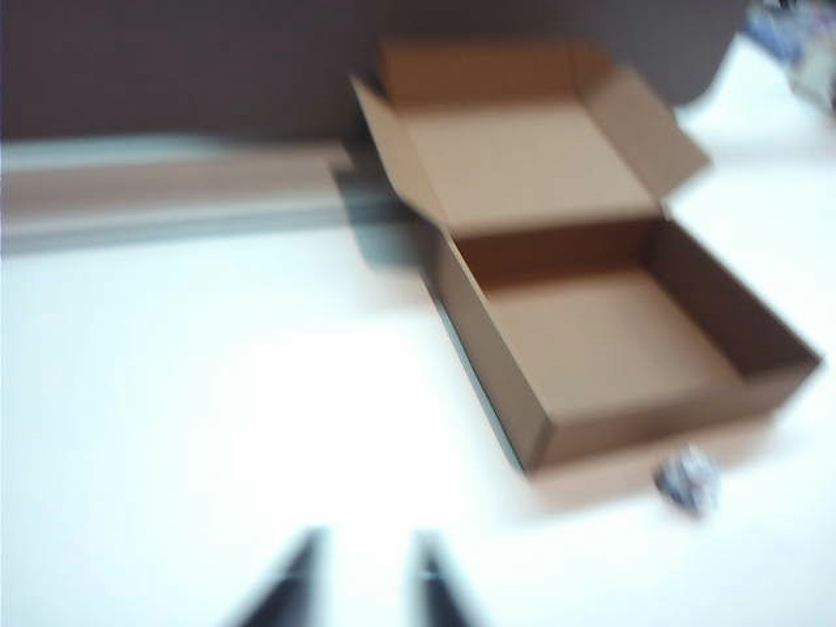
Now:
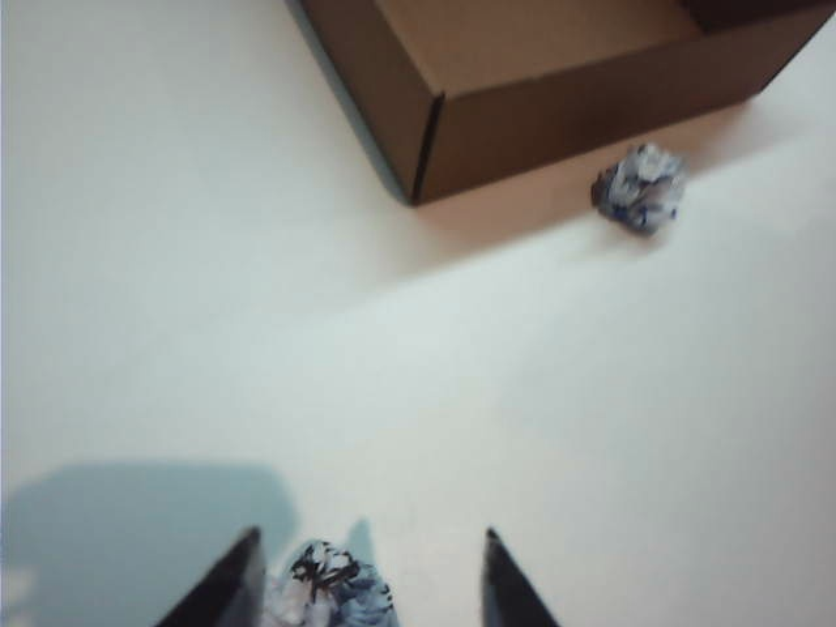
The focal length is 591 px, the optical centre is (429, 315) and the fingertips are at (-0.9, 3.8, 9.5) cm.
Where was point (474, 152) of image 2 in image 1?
[570, 443]
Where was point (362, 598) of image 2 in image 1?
out of view
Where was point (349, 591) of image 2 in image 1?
out of view
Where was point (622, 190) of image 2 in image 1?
[676, 483]
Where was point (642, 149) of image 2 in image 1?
[687, 453]
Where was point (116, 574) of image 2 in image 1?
out of view
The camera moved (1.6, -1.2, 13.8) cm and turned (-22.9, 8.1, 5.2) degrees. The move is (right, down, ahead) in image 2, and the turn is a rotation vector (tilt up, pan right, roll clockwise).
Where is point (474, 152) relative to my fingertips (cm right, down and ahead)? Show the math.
Same point in image 1: (570, 443)
Lens distortion: small
Corrected for the turn = (570, 443) rotated by (22.9, -8.1, -5.2) degrees = (483, 194)
Disparity in y = 194 - 152 = 42 px
Pixels from centre = 194 - 315 = -121 px
Depth = (focal length × move down - pixels from centre × move ahead) / disparity = (591 × (-1.2) - (-121) × 13.8) / 42 = (-709.2 - (-1669.8)) / 42 = 960.6 / 42 = 22.9 cm
Right of the camera = (x - centre x) × depth / focal length = (474 - 429) × 22.9 / 591 = 1.7 cm
Down from the camera = (y - centre y) × depth / focal length = (152 - 315) × 22.9 / 591 = -6.3 cm
From the fingertips = (right, down, depth) - fingertips = (1.7, -6.3, 22.9) - (-0.9, 3.8, 9.5) = (2.6, -10.1, 13.4) cm
Between the fingers? no
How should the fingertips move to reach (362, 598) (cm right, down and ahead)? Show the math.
Same point in image 1: out of view, so can't triangulate
Estimated depth ≈ 17.1 cm
Right of the camera = (x - centre x) × depth / focal length = (362 - 429) × 17.1 / 591 = -1.9 cm
Down from the camera = (y - centre y) × depth / focal length = (598 - 315) × 17.1 / 591 = 8.2 cm
From the fingertips = (right, down, depth) - fingertips = (-1.9, 8.2, 17.1) - (-0.9, 3.8, 9.5) = (-1.0, 4.4, 7.6) cm
Between the fingers? no
